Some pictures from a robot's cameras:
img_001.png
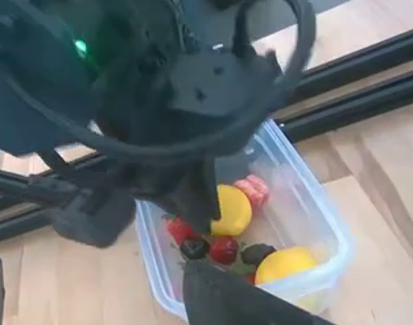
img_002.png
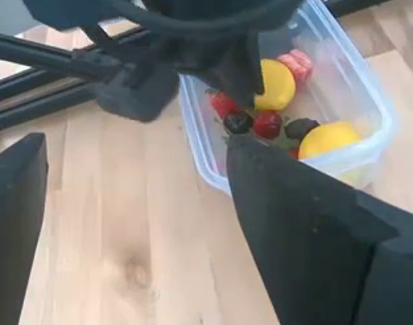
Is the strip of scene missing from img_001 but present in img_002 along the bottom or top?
bottom
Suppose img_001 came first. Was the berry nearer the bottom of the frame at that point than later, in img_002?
yes
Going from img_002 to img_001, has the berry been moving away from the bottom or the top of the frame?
the top
